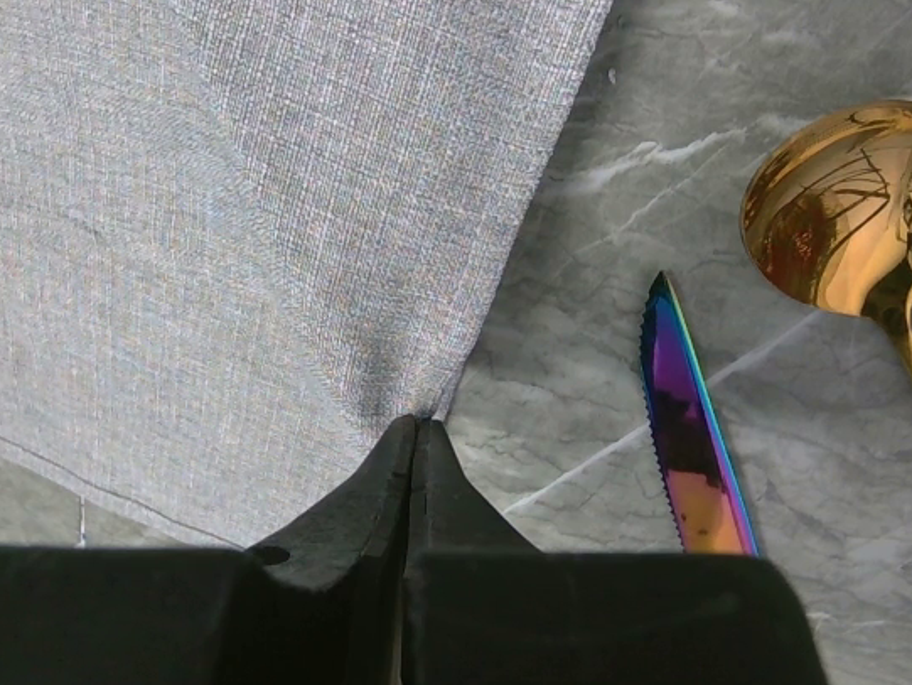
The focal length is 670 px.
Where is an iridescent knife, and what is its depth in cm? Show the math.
Pixel: (692, 454)
Edge pixels: (653, 432), (713, 412)
Size in the image = sqrt((713 - 653)^2 + (432 - 412)^2) = 63 px
Real size: about 1.6 cm
Depth = focal length * real size / size in the image = 670 * 1.6 / 63 = 17.0 cm
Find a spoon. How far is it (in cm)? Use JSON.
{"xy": [857, 206], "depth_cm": 11.7}
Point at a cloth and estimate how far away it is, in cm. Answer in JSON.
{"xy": [209, 193], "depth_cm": 18.3}
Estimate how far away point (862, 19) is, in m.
0.124
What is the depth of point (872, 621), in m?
0.192
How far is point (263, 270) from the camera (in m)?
0.189
